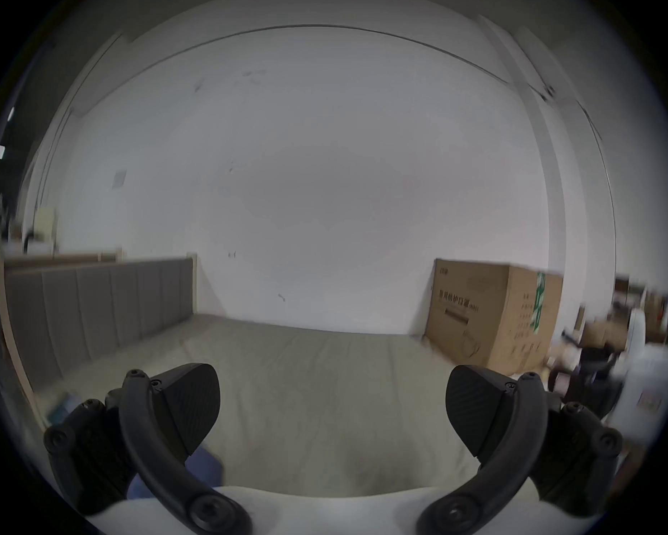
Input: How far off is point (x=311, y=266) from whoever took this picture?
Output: roughly 116 centimeters
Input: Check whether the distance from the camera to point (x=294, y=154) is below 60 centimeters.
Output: no
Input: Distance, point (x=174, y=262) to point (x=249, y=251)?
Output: roughly 45 centimeters
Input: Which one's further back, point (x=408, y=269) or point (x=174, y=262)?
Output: point (x=408, y=269)
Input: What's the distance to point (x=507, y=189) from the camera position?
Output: roughly 114 centimeters
